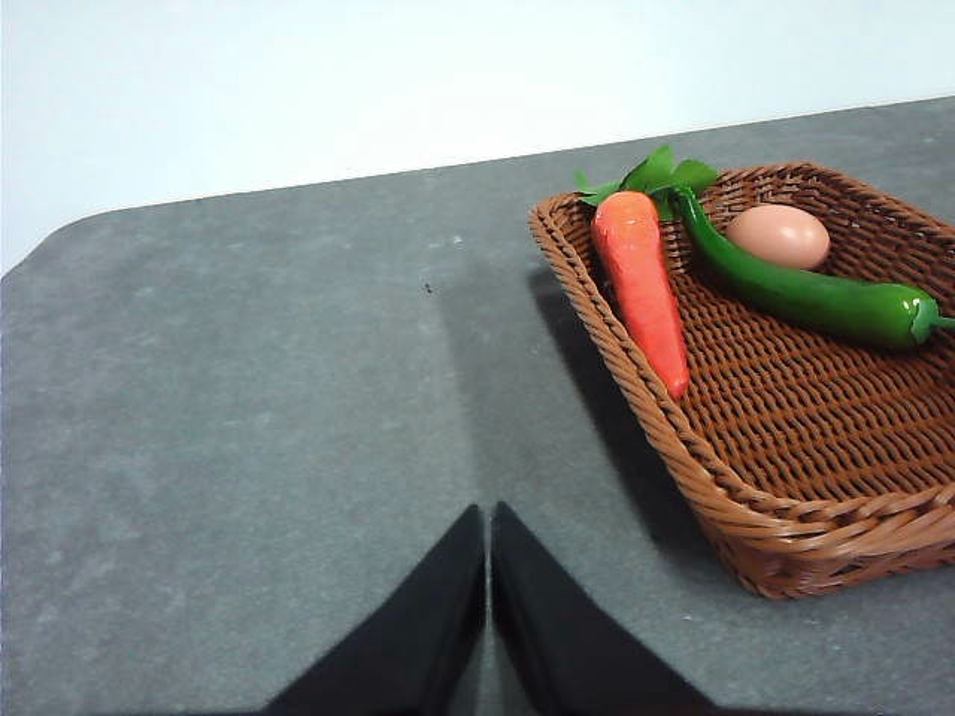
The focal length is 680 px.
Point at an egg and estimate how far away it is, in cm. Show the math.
Location: (779, 236)
Edges: (734, 219), (829, 250)
Apparent size = √((829 - 734)² + (250 - 219)²) = 100 px
Physical size ≈ 5.6 cm
Distance = focal length × physical size / apparent size = 680 × 5.6 / 100 = 38.1 cm
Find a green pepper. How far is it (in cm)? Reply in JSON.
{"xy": [806, 294], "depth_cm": 35.3}
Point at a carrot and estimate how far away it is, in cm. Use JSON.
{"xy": [646, 291], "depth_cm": 34.9}
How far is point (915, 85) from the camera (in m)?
0.771
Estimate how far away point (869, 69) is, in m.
0.753
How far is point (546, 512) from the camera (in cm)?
29.2
